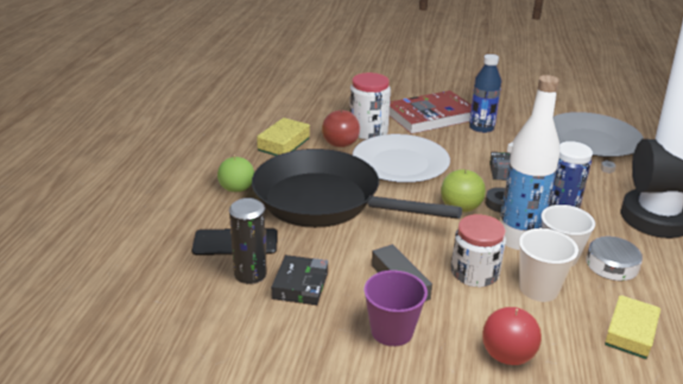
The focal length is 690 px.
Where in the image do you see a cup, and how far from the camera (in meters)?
(396, 297), 1.019 meters

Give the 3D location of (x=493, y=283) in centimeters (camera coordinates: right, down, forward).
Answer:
(24.4, 14.7, 109.8)

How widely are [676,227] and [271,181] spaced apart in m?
0.746

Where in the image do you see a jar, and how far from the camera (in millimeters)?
(570, 175), 1220 millimeters

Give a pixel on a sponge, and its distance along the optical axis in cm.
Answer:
(283,137), 145.0 cm

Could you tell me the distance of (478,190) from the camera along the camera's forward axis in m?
1.241

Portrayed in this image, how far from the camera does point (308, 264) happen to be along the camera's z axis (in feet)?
3.602

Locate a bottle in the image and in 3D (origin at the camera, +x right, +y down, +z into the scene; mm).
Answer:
(531,168), at (307, -38, 1103)

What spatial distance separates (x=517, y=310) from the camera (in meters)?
0.929

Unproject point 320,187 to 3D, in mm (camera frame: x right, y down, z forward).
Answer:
(-41, -9, 1343)

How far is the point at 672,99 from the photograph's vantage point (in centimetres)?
114.6

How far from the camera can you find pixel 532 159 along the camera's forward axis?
43.10 inches

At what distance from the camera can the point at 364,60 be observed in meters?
1.937

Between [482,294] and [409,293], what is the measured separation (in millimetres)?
148

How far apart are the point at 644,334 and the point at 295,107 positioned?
966 millimetres

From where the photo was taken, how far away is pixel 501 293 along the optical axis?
3.571ft

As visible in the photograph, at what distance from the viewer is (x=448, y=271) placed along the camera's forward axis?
1.132 metres

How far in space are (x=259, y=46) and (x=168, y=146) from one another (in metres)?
0.635
